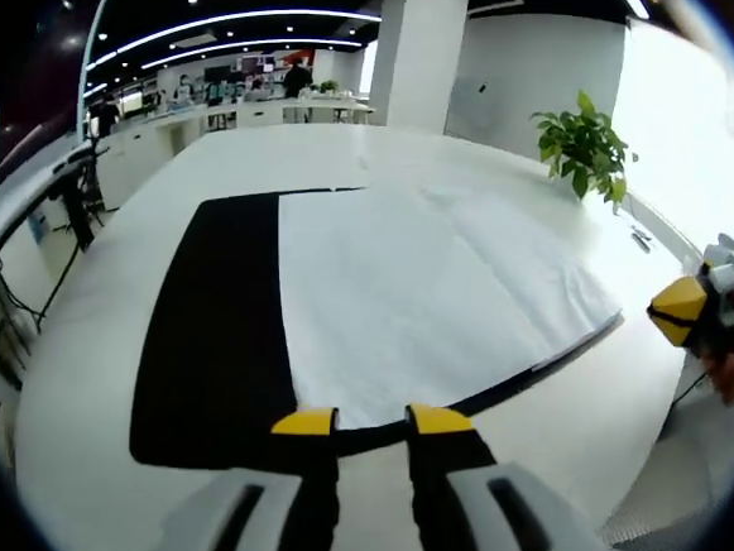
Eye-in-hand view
Prompt: Which is at less depth: the spot at (396,282) or the spot at (294,86)?
Response: The spot at (396,282).

Prompt: What's the camera's distance to the spot at (498,152)?
Response: 1.042m.

Prompt: Looking at this photo, what's the depth of the spot at (594,319)?
Response: 0.195m.

Prompt: i need the depth for the spot at (214,245)
Response: 0.233m.

Prompt: Camera distance of the spot at (270,105)?
Response: 1.820m.

Prompt: What's the distance to the spot at (460,127) from the camera position?
Response: 3.030m.

Prompt: How far is the spot at (294,86) from the spot at (270,105)?
Response: 2.156m.

